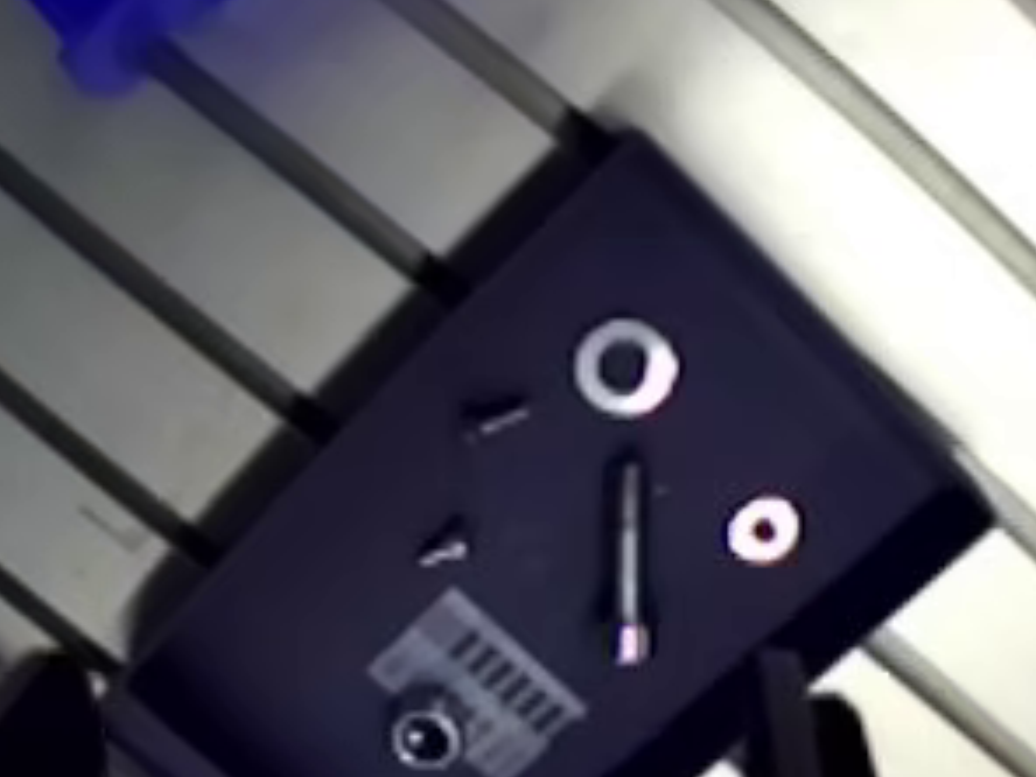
[request] teleop here, will the washer at (628, 330) fit between the pads at 4cm open?
[reply] yes
[request] Can you tell how far the washer at (628, 330) is from the camera? Round it.
[reply] 32cm
